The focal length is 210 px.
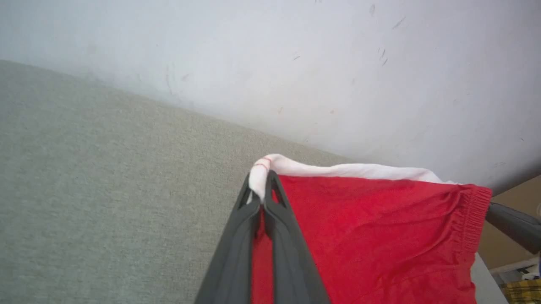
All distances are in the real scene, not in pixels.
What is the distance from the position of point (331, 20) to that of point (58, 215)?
47.2cm

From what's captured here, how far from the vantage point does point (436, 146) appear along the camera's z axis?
64.8 centimetres

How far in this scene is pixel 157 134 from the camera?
0.982 ft

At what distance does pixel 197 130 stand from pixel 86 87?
0.182 meters

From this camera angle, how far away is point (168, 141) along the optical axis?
297 mm

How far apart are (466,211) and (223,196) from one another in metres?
0.280

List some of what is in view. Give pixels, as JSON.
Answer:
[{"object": "garment", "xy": [372, 236]}]

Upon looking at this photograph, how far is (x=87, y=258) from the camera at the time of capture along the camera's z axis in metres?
0.170

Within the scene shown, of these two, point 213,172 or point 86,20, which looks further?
point 86,20

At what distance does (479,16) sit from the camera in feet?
1.243

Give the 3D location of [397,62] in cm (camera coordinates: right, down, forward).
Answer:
(27.6, -18.2, 44.5)

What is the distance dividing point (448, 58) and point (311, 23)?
321mm

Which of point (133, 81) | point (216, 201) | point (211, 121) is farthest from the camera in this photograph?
point (133, 81)

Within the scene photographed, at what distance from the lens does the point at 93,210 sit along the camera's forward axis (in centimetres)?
19.6

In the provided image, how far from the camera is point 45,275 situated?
0.498 ft

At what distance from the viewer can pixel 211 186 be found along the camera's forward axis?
10.59 inches

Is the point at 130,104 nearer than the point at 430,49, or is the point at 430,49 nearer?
the point at 130,104

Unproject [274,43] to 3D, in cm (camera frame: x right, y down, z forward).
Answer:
(1.0, -20.2, 40.8)
